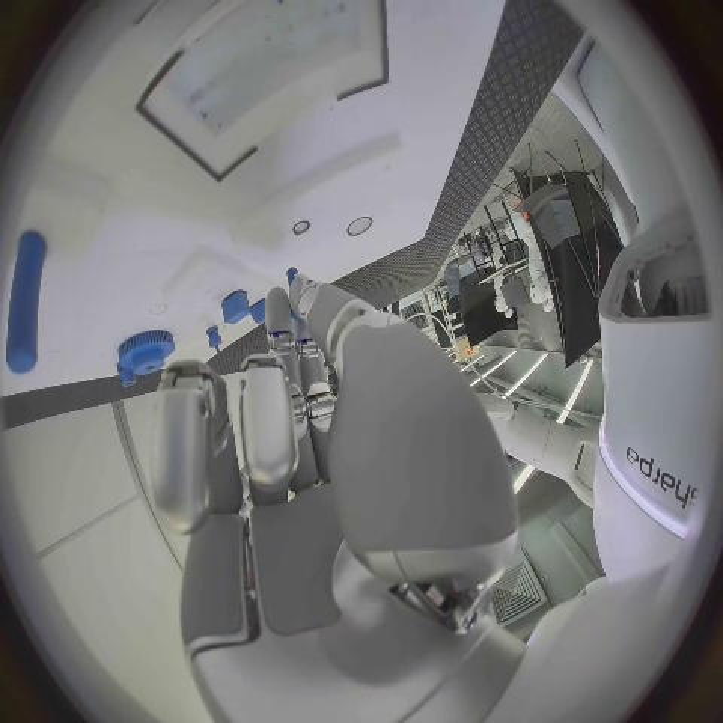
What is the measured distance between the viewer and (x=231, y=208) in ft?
0.278

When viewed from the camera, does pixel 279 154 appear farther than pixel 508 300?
No

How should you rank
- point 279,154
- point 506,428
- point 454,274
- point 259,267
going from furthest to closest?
point 454,274, point 506,428, point 259,267, point 279,154

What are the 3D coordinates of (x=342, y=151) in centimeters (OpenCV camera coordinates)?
(-0.6, -8.6, 8.3)

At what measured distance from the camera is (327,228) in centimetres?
14.0

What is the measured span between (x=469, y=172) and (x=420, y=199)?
0.171ft

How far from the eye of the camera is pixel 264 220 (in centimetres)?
10.4

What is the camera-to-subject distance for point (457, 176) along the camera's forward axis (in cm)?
13.9

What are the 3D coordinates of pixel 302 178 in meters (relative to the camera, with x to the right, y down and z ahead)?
(-0.028, -0.078, 0.089)

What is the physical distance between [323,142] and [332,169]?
0.018 meters

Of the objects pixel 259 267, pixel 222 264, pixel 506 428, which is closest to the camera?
pixel 222 264

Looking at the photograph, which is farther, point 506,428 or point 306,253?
point 506,428

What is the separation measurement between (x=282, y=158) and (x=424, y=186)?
117 mm

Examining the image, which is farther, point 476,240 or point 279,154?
point 476,240

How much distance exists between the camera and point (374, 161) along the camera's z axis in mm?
97

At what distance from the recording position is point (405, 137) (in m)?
0.087

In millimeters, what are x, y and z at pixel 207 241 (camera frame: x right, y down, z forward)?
(-88, -57, 94)

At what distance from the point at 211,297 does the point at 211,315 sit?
0.032 meters

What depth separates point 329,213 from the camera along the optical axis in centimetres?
12.4

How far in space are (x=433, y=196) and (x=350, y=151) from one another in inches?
4.29

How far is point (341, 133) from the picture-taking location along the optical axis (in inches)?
2.86

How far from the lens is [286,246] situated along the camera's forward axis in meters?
0.138

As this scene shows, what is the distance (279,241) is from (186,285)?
0.076 metres
